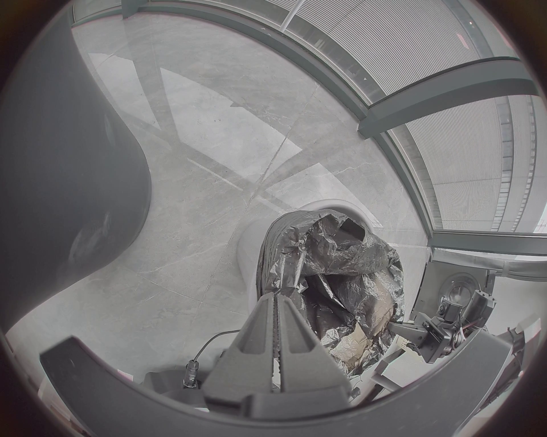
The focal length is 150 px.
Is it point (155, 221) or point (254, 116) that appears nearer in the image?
point (155, 221)

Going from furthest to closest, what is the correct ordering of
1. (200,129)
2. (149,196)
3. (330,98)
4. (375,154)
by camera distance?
1. (375,154)
2. (330,98)
3. (200,129)
4. (149,196)

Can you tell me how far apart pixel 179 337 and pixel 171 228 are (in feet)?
1.02

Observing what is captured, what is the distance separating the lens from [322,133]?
1.574 ft

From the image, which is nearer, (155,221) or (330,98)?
(155,221)

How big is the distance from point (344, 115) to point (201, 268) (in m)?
0.80

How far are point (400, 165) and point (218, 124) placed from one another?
3.138ft

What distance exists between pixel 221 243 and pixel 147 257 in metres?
0.19

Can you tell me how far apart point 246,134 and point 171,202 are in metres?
0.26

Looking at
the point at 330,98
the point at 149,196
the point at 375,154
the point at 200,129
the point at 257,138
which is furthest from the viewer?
the point at 375,154

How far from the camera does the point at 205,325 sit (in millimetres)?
328

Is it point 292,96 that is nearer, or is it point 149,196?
point 149,196

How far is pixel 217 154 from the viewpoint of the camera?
34.3 centimetres

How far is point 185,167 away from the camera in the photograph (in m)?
0.31

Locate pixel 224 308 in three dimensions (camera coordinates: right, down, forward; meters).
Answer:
(-0.133, 0.242, 0.350)

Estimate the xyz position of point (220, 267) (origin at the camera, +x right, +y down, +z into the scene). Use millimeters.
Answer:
(-132, 121, 349)

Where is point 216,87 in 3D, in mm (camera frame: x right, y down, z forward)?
(-170, -389, 329)

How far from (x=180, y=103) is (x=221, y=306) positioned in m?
0.56

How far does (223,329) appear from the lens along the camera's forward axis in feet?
1.14

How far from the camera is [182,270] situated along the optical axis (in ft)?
1.02

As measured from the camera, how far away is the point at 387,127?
0.47 meters

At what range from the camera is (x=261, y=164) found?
39.2 cm

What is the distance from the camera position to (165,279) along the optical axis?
0.29 m
